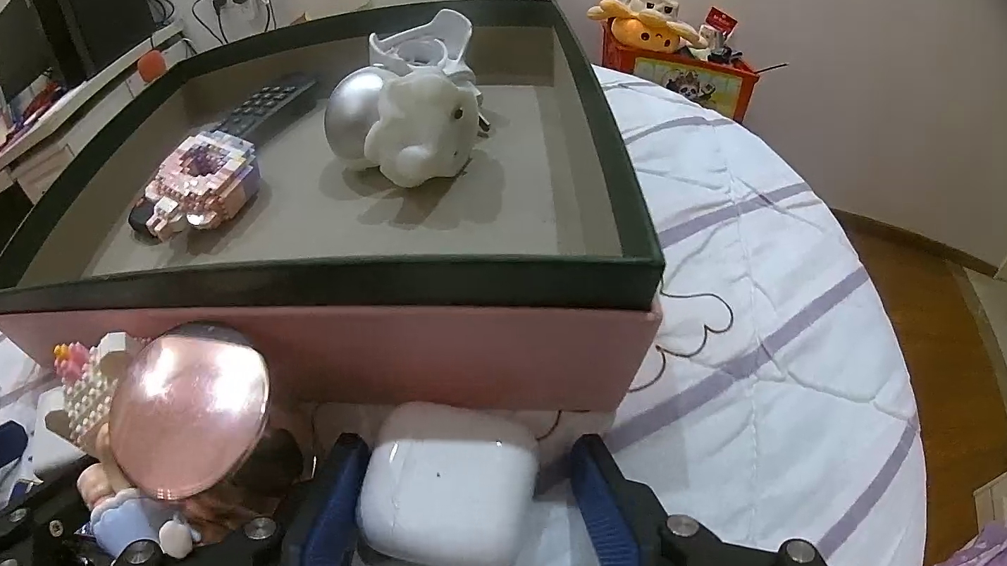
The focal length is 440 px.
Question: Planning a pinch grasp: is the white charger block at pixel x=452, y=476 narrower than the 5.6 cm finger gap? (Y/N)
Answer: Y.

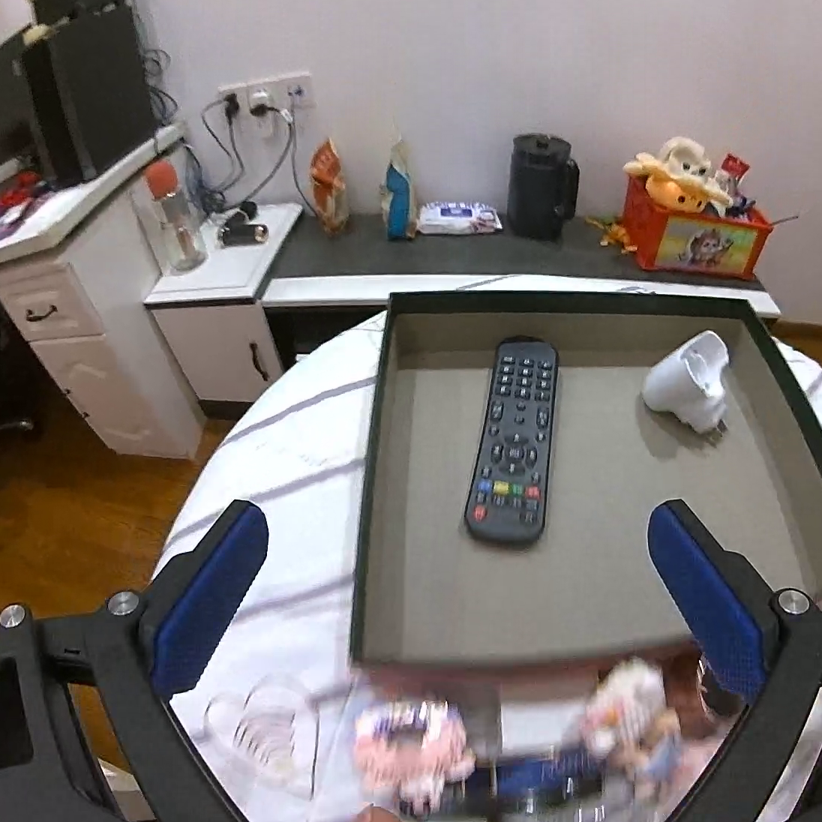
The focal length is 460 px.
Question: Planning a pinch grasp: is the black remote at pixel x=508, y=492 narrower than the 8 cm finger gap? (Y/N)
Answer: Y.

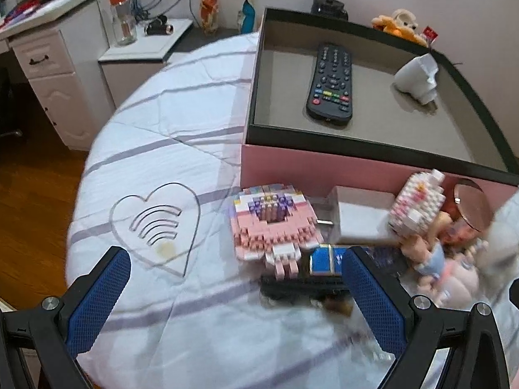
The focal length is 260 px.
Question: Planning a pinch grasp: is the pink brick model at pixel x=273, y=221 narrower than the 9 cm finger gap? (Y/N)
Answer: Y.

